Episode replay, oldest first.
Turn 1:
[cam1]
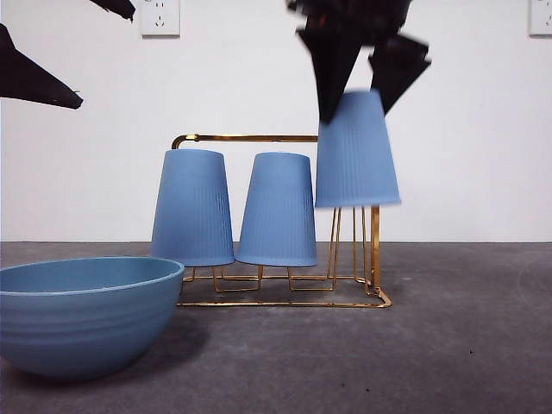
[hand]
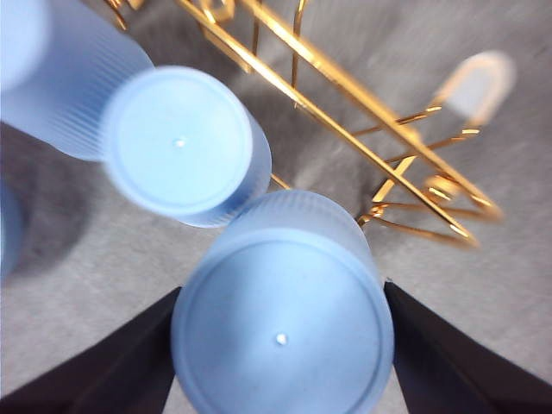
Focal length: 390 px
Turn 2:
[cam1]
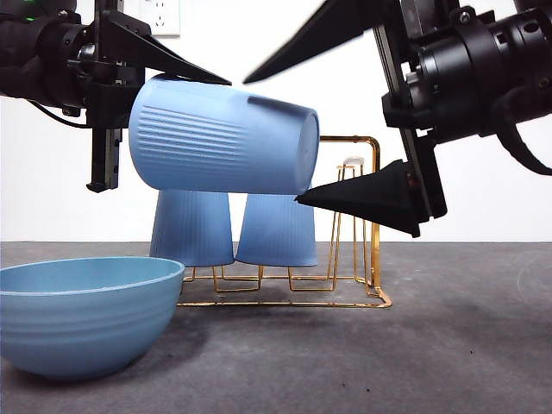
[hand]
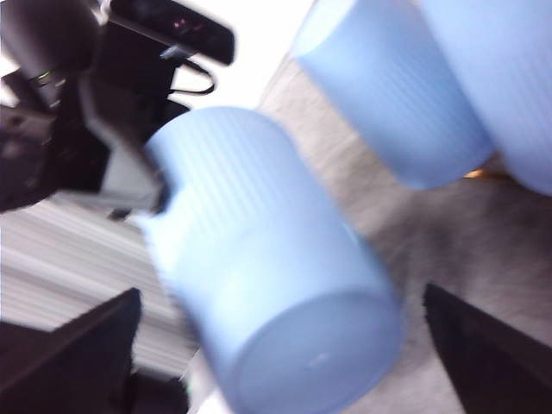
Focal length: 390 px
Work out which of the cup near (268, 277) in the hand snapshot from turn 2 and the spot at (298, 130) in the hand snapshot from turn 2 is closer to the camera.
The cup near (268, 277) in the hand snapshot from turn 2
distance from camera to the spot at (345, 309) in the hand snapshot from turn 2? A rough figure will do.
Approx. 0.13 m
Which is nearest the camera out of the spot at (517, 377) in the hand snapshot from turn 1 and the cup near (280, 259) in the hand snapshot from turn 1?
The spot at (517, 377) in the hand snapshot from turn 1
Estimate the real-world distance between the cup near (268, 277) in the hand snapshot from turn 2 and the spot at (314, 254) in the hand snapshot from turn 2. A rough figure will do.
Approx. 0.02 m
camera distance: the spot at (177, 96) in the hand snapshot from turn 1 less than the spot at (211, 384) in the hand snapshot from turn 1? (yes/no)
No
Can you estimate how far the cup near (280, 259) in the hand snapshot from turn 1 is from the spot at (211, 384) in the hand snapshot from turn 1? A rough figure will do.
Approx. 0.04 m
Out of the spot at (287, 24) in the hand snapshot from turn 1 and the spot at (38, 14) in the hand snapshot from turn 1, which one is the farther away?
The spot at (287, 24) in the hand snapshot from turn 1
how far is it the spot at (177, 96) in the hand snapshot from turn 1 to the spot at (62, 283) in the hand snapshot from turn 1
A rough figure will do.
Approx. 0.22 m
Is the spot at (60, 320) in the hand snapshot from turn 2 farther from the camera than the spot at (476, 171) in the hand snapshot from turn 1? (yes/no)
Yes
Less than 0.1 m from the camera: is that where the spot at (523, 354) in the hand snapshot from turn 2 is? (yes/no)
Yes
